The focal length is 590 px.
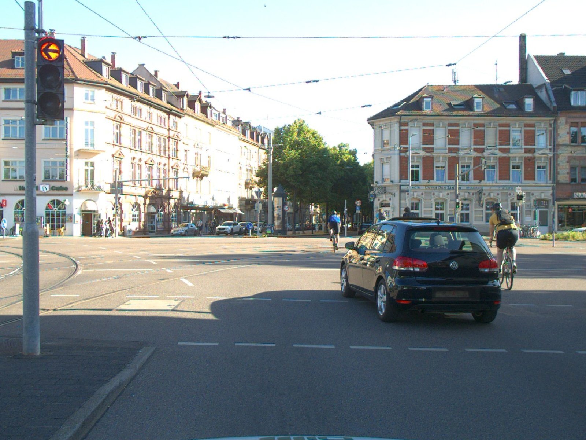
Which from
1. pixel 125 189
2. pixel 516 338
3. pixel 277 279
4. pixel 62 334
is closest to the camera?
pixel 62 334

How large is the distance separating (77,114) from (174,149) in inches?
723

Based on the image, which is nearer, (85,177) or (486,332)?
(486,332)

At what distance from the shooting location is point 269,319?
869cm

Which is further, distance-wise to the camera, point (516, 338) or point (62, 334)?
point (516, 338)

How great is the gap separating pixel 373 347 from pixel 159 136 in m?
66.6

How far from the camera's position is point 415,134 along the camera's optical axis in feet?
191

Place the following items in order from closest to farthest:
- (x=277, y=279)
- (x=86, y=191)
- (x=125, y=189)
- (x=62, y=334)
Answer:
(x=62, y=334), (x=277, y=279), (x=86, y=191), (x=125, y=189)

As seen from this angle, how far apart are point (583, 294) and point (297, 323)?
283 inches

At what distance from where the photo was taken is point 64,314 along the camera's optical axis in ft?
28.3

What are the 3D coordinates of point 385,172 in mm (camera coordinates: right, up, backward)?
(9231, 4534, -59578)

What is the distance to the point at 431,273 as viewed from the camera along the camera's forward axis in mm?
8089

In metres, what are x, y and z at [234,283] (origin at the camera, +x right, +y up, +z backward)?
(-1.29, -1.33, -13.07)

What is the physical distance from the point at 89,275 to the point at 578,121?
186ft

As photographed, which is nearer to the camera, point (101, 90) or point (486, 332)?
point (486, 332)

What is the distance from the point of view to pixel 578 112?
59.0m

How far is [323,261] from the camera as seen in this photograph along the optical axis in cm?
1929

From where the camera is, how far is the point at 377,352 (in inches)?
270

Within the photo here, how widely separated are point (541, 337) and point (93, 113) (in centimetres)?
5568

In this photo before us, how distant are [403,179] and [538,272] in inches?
1648

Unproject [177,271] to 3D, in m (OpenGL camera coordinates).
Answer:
(-3.04, -1.29, -15.40)

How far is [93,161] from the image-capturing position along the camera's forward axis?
57.6 metres

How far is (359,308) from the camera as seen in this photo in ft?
32.8
